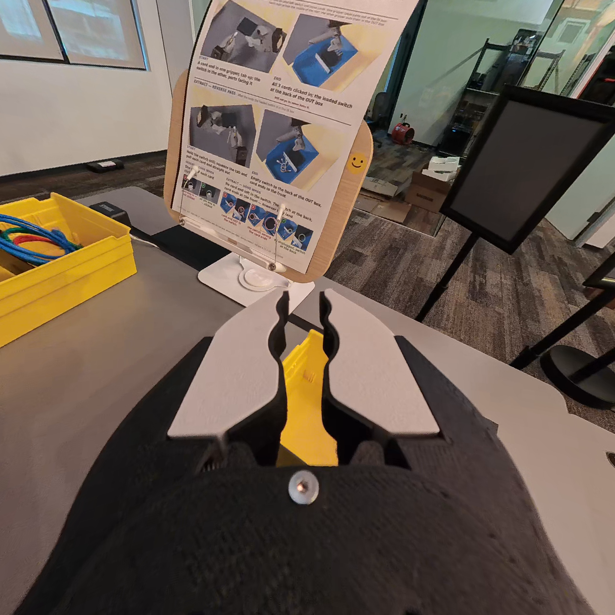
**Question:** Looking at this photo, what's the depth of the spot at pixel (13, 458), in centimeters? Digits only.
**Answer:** 29.8

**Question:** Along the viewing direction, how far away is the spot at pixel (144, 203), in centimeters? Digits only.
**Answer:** 74.7

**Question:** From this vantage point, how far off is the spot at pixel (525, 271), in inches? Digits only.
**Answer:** 93.6

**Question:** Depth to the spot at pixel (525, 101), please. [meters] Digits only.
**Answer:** 0.574

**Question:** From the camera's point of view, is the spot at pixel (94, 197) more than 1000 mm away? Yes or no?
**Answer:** no

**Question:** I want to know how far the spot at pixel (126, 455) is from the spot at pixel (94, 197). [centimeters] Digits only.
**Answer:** 93.0

